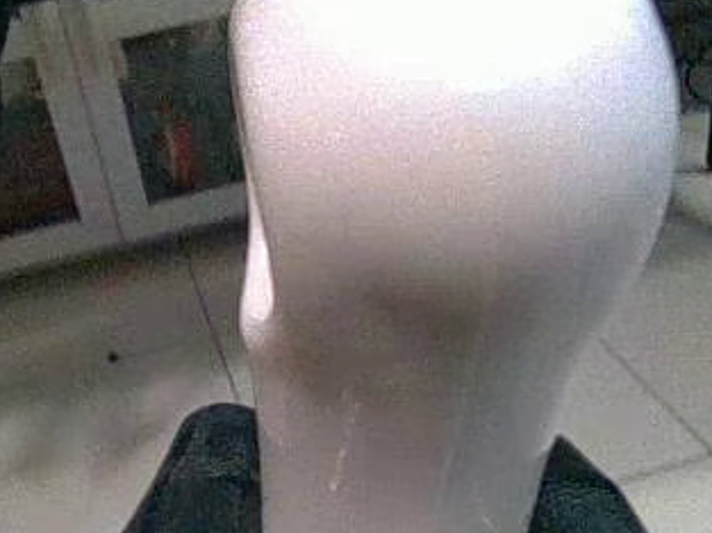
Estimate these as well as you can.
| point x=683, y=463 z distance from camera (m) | 1.04 |
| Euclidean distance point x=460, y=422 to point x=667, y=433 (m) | 1.11 |
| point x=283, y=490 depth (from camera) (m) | 0.06 |
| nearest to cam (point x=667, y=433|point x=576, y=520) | point x=576, y=520 |
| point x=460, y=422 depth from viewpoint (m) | 0.06 |
